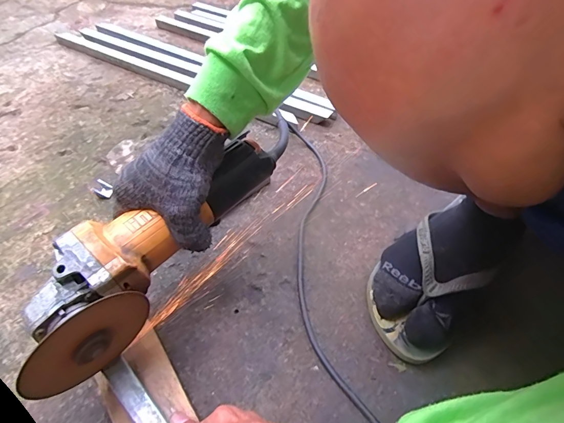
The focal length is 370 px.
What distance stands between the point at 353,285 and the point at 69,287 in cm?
28.5

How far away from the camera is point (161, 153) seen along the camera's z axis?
314mm

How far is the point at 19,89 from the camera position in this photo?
0.682 meters

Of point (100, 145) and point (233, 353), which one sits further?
point (100, 145)

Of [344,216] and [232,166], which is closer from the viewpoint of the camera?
[232,166]

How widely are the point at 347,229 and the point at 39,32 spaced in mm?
841

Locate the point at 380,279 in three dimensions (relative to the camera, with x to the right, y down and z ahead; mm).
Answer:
(107, 73, 399)

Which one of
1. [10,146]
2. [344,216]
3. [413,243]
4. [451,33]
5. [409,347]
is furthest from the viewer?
[10,146]

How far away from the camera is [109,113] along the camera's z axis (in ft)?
2.096

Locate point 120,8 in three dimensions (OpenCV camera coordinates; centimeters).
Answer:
(-40.7, -51.0, 92.8)

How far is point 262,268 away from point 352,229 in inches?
5.02

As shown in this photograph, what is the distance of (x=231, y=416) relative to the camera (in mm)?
271

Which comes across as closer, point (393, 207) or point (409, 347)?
point (409, 347)

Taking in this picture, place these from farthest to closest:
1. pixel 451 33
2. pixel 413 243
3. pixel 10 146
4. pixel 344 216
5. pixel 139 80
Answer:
pixel 139 80 > pixel 10 146 > pixel 344 216 > pixel 413 243 > pixel 451 33

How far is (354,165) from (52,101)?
0.545 metres

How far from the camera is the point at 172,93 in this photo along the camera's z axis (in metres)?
0.681

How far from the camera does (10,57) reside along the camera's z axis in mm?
756

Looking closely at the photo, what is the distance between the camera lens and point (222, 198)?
1.214 ft

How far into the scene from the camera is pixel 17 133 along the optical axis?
59.7cm

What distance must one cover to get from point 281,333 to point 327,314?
54mm

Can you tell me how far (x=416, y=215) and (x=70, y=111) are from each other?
0.596 meters

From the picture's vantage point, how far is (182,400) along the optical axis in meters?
0.328

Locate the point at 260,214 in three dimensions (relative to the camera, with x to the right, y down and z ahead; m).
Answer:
(-0.029, 0.004, 0.496)
